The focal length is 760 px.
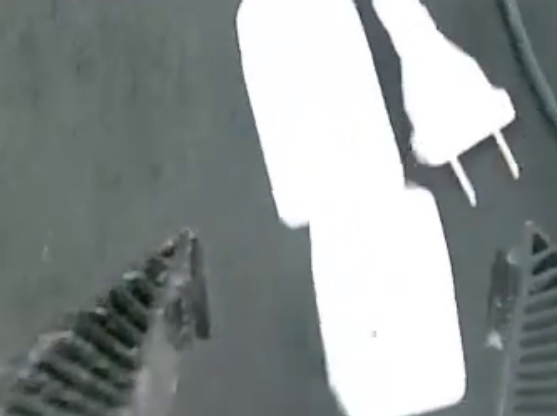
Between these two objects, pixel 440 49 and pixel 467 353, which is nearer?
pixel 440 49

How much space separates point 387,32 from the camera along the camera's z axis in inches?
7.15

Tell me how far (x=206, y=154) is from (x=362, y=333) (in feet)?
0.20

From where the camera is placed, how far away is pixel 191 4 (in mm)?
170

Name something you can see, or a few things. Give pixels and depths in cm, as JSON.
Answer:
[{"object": "loose two-prong plug", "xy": [450, 97], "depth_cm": 18.3}, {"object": "white socket block", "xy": [392, 323], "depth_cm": 19.5}]

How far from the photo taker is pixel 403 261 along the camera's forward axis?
0.628ft

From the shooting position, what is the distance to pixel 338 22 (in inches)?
6.88

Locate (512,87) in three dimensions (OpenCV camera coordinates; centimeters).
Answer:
(6.0, -3.1, 19.3)

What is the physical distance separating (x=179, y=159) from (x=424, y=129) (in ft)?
0.20

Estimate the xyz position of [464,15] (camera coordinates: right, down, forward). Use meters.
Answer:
(0.046, -0.048, 0.186)

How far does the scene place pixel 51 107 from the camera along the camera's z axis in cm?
17.0

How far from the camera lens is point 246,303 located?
0.633ft

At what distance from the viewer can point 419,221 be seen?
19.1 cm

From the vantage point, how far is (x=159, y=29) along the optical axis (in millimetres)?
170

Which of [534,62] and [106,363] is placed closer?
[106,363]

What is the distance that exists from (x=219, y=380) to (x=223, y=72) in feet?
0.26

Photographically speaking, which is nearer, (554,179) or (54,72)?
(54,72)

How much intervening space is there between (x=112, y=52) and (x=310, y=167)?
0.176 feet
